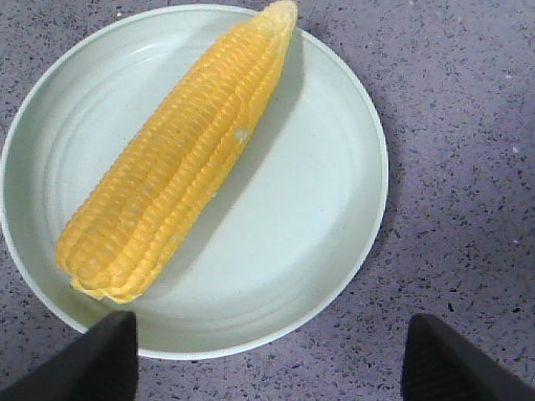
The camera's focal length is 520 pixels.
Input: To get the golden cob more centred, should the arm rotate the camera a bit left?
Output: yes
Input: Would the golden cob mostly fit inside a crop of the image's right half?
Output: no
